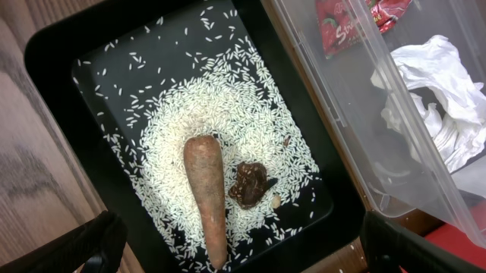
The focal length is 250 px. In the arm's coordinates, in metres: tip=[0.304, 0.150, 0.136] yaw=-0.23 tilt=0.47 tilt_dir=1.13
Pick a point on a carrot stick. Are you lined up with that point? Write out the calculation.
Carrot stick: pixel (207, 190)
Going straight down, the gripper lands at: (226, 172)
Offset right in the picture ≈ -0.017 m
Offset up in the picture ≈ -0.012 m
Picture right, in the arm's axes = (cos(yaw), sin(yaw)) = (cos(-0.23), sin(-0.23)) = (0.974, -0.228)
Picture up, in the arm's axes = (-sin(yaw), cos(yaw)) = (0.228, 0.974)
Move = offset right * picture right + offset up * picture up = -0.017 * (0.974, -0.228) + (-0.012) * (0.228, 0.974) = (-0.019, -0.008) m
Target = tip + move = (0.304, 0.150) + (-0.019, -0.008) = (0.285, 0.142) m
Distance to move = sqrt((-0.019)^2 + (-0.008)^2) = 0.021 m
Lined up (within 0.02 m)? 0.021 >= 0.02, so no
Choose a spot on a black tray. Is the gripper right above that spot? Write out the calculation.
Black tray: pixel (52, 53)
Going straight down, the gripper lands at: (226, 172)
Offset right in the picture ≈ -0.145 m
Offset up in the picture ≈ 0.101 m
Picture right, in the arm's axes = (cos(yaw), sin(yaw)) = (cos(-0.23), sin(-0.23)) = (0.974, -0.228)
Picture up, in the arm's axes = (-sin(yaw), cos(yaw)) = (0.228, 0.974)
Move = offset right * picture right + offset up * picture up = -0.145 * (0.974, -0.228) + 0.101 * (0.228, 0.974) = (-0.118, 0.131) m
Target = tip + move = (0.304, 0.150) + (-0.118, 0.131) = (0.186, 0.281) m
Distance to move = sqrt((-0.118)^2 + 0.131^2) = 0.176 m
Lined up (within 0.02 m)? 0.176 >= 0.02, so no
